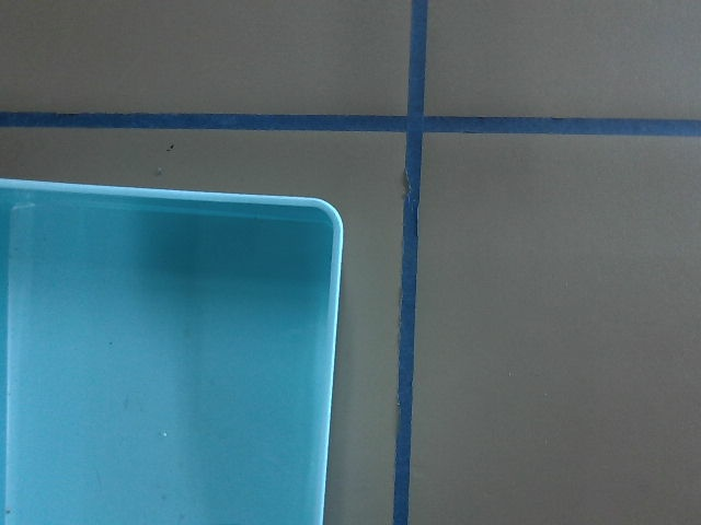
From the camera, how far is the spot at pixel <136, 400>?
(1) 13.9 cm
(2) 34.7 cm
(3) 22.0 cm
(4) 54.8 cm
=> (2) 34.7 cm
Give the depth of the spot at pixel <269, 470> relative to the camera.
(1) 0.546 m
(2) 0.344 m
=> (2) 0.344 m
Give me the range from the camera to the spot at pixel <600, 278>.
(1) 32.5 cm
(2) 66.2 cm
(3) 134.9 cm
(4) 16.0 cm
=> (1) 32.5 cm
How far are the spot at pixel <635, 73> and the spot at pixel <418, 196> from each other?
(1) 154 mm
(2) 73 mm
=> (1) 154 mm
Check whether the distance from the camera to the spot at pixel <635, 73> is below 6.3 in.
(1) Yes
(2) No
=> (2) No
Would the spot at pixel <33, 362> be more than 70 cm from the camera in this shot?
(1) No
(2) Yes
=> (1) No
